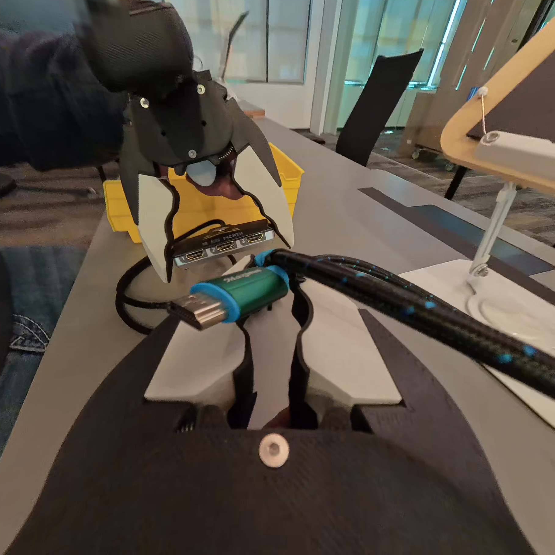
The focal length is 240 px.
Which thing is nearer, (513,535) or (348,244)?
(513,535)

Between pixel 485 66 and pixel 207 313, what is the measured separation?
13.444 feet

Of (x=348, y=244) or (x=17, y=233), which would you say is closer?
(x=348, y=244)

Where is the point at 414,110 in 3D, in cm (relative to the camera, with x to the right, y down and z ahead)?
(198.2, -241.6, 365.5)

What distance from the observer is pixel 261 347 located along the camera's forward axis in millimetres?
253

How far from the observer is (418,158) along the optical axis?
373.8 centimetres

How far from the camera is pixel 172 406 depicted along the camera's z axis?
0.060m

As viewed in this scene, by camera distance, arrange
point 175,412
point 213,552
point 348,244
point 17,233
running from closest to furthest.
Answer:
point 213,552
point 175,412
point 348,244
point 17,233

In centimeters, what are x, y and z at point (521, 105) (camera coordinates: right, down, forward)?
(23.3, -16.4, 24.2)

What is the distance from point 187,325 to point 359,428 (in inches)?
2.41

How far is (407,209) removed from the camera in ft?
1.798

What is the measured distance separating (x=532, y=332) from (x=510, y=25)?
154.61 inches

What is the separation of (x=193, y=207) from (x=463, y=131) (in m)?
0.345

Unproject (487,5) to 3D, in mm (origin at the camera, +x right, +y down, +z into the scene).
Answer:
(2126, -2756, 2594)

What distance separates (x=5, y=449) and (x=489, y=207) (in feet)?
10.575

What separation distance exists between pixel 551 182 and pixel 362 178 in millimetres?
539

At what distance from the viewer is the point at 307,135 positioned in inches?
189.06

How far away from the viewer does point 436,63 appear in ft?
15.959

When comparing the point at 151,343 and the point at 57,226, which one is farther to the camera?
the point at 57,226

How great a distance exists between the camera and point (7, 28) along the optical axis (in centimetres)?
222.9

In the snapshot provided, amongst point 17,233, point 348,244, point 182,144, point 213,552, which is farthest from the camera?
point 17,233

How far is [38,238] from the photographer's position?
159.5cm

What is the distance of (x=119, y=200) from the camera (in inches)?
13.09
